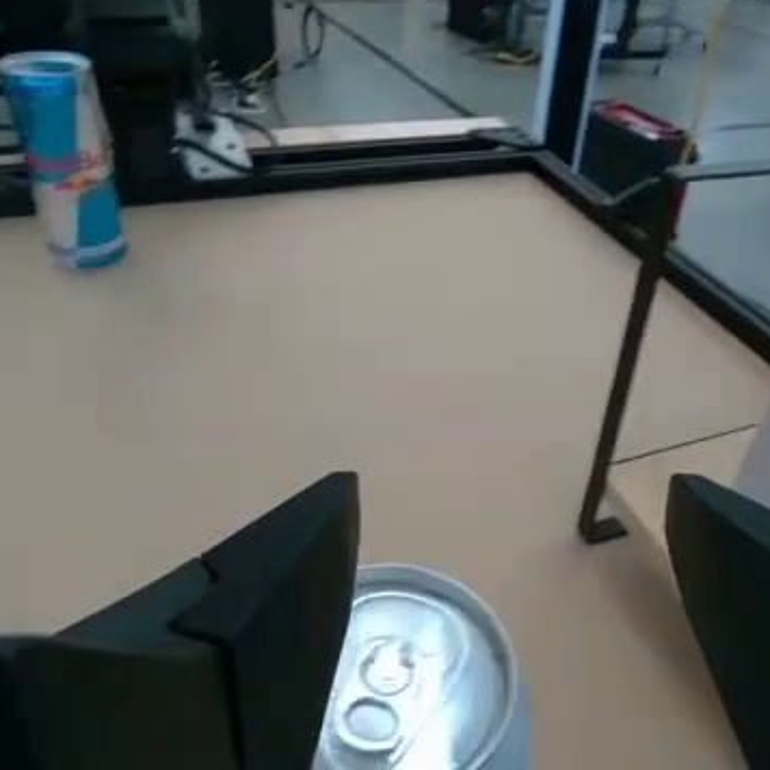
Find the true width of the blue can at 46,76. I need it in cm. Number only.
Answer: 5.1
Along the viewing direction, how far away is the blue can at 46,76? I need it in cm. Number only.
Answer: 42.9
